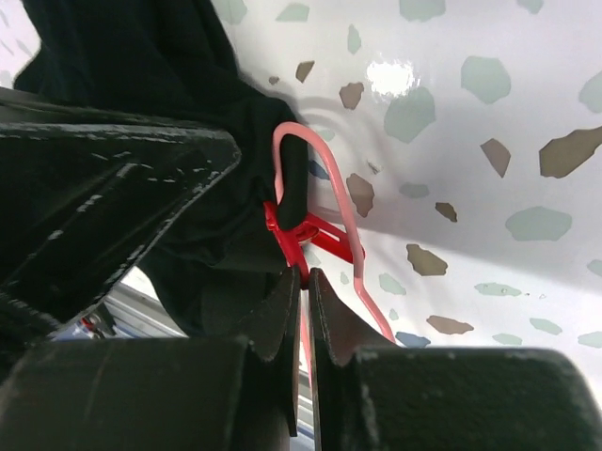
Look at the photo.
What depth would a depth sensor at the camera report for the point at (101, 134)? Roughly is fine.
approximately 10 centimetres
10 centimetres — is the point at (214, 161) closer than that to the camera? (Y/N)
N
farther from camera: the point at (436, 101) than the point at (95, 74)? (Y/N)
N
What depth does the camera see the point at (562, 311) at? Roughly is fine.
approximately 14 centimetres
